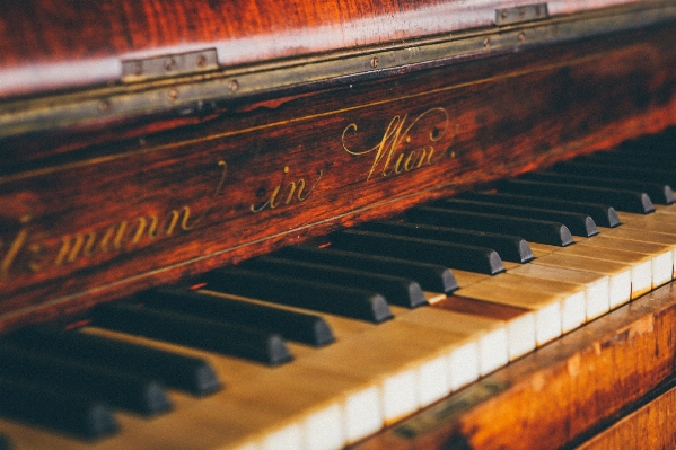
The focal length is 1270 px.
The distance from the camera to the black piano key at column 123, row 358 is 508 mm.
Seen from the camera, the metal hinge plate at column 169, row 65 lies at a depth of 564 mm.
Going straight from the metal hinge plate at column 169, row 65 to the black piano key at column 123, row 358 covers 136 mm.
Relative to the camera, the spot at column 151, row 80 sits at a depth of 556 mm.
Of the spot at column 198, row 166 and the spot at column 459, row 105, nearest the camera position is the spot at column 198, row 166.
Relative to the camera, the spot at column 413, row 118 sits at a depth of 708 mm.
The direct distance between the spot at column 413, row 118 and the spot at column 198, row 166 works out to 157 mm.
